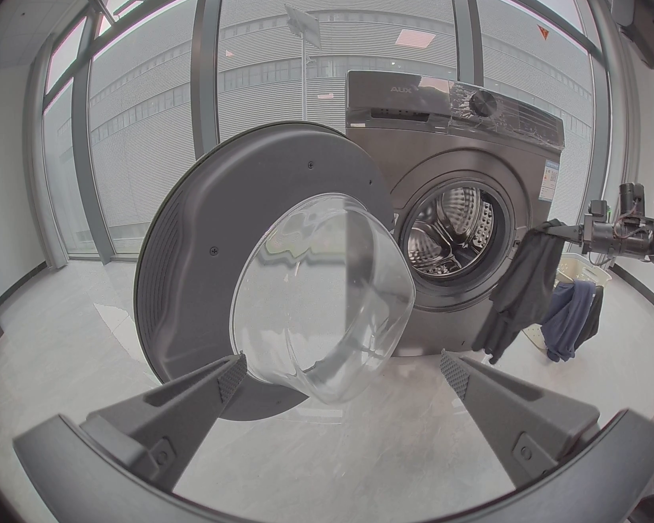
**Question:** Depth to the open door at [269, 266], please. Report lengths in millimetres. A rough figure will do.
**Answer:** 201

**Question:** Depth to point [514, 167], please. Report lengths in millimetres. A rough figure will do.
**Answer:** 349

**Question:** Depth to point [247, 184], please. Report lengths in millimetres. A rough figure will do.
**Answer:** 162

